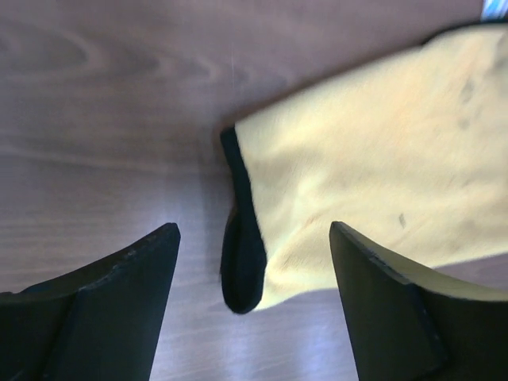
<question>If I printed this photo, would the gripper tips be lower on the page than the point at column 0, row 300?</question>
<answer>No.</answer>
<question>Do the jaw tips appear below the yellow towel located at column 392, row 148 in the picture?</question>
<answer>Yes.</answer>
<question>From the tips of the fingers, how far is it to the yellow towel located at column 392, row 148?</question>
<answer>Something like 14.7 centimetres.</answer>
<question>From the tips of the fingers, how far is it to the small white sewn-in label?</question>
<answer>Something like 24.5 centimetres.</answer>
